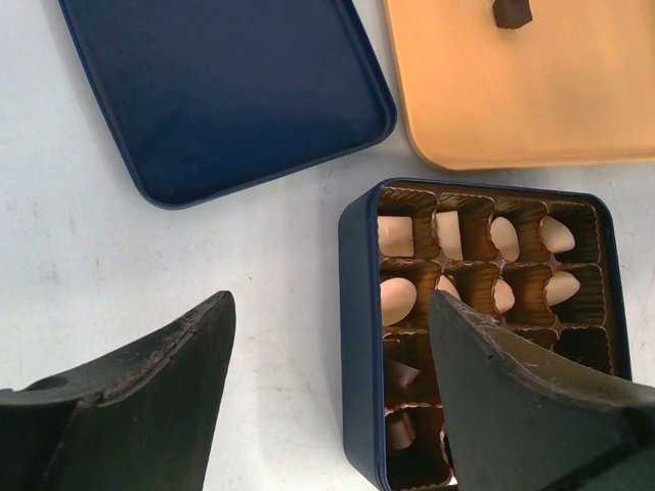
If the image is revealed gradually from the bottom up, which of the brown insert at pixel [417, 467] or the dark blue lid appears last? The dark blue lid
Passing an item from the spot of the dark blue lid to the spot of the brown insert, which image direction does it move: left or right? Right
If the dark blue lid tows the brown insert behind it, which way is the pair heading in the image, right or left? Left
